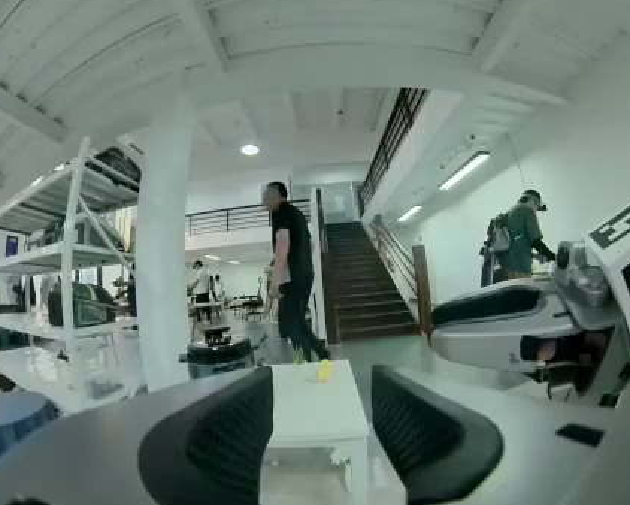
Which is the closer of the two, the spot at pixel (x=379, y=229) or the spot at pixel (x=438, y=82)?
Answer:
spot at pixel (x=438, y=82)
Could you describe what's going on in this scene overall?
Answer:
The view looks out between two dark, textured gripper fingers into a bright, white-walled hall with a staircase and an upper level. A person in dark clothes walks past in the middle, while another wearing a cap and a backpack stands on the right near a grey robotic-looking machine. Shelves holding bags stand on the left, and more people are visible in the background.
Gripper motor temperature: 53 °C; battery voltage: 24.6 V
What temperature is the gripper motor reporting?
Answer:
The gripper motor is reporting 53 °C.
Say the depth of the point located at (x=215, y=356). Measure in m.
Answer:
0.7
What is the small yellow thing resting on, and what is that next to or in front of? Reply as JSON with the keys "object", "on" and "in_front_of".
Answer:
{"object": "small yellow item", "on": "white table", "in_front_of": "walking person in dark clothes"}
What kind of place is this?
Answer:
A large white indoor workspace
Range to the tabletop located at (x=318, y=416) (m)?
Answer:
0.6
